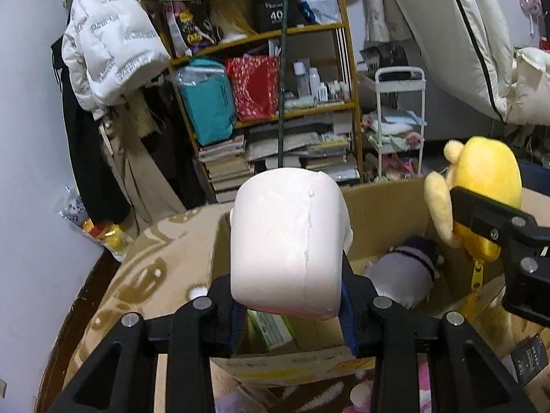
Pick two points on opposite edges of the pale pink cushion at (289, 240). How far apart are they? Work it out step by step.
Real size: about 5.3 cm
Endpoints: (280, 314), (298, 168)
Size in the image = sqrt((298 - 280)^2 + (314 - 168)^2) = 147 px
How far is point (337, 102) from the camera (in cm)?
94.0
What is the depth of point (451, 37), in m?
0.543
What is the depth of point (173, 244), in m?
0.388
